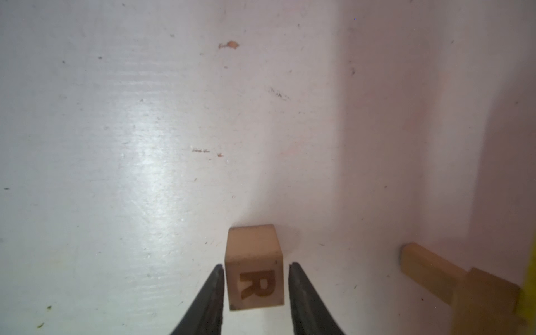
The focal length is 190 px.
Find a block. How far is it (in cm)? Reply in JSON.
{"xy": [254, 255], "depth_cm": 8.9}
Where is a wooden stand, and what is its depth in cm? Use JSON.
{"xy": [481, 297], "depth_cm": 9.2}
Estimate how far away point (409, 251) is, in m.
0.12
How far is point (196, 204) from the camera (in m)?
0.12
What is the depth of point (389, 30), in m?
0.10
